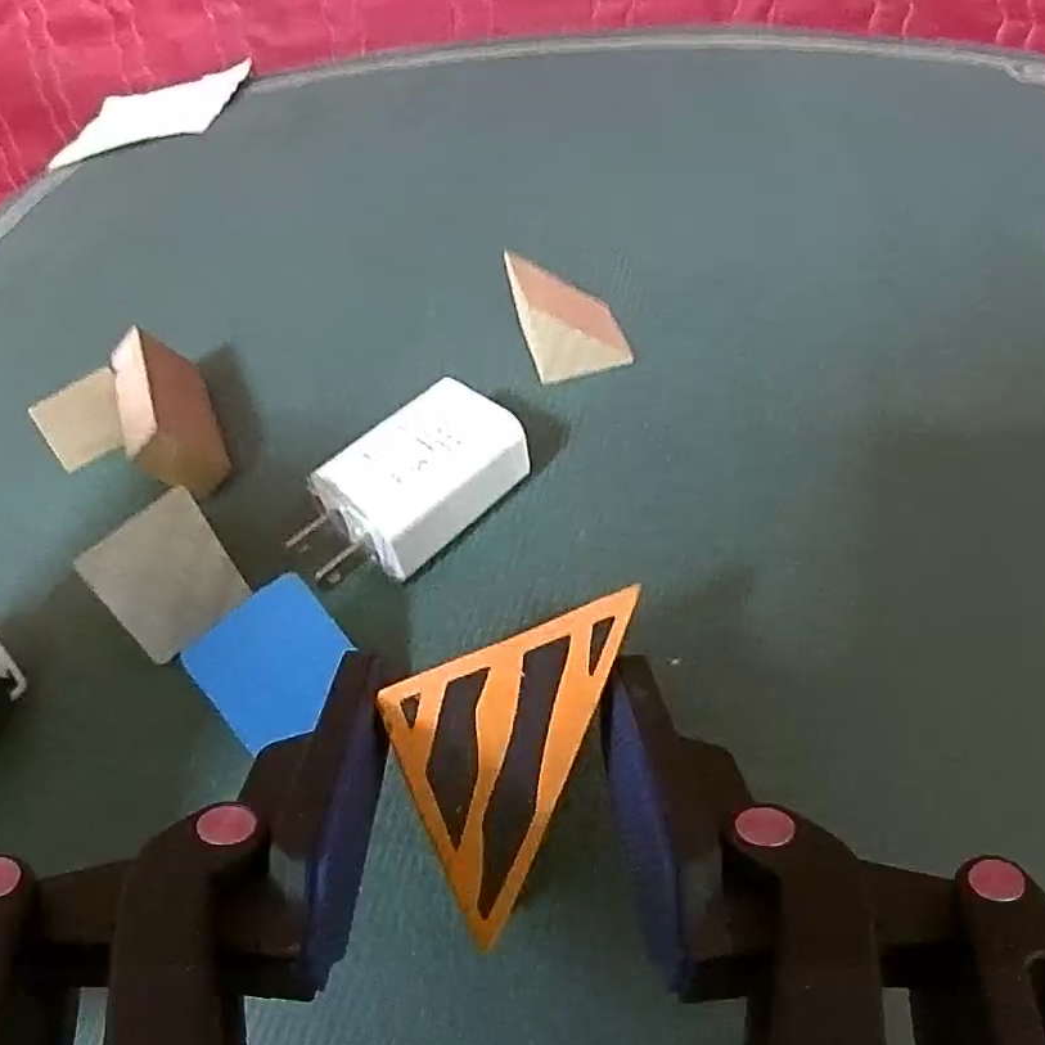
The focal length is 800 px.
Seen from the camera, the blue wedge seen at [267, 665] lies at a depth of 14.8 cm.
Seen from the camera, the orange striped wedge seen at [514, 730] lies at a depth of 10.8 cm.
Seen from the camera, the white charger seen at [424, 473] lies at a depth of 17.5 cm.
